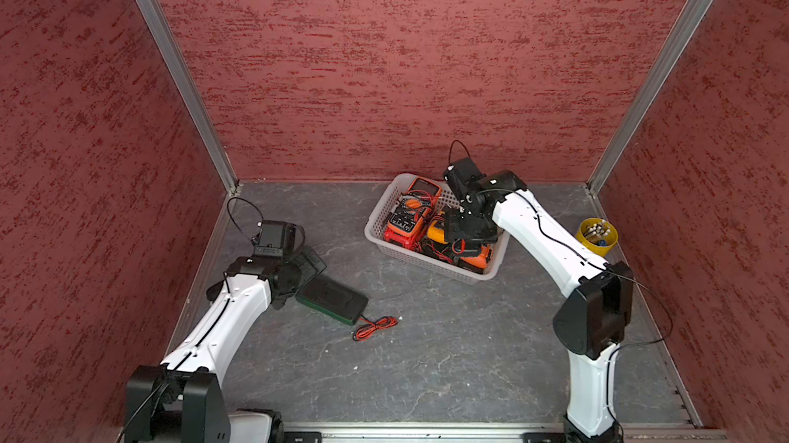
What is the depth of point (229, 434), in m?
0.47
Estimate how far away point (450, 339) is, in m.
0.91
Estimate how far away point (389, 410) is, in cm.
81.0
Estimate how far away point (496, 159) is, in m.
1.20
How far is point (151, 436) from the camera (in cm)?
41.4
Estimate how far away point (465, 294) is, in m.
0.98
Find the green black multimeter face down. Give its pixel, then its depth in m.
(345, 304), 0.928 m
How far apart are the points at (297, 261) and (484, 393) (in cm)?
49.7
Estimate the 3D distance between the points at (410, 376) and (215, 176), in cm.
84.8
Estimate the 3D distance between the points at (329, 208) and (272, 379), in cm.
51.5
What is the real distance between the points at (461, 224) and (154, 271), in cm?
71.2
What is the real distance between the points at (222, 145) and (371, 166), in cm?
45.5
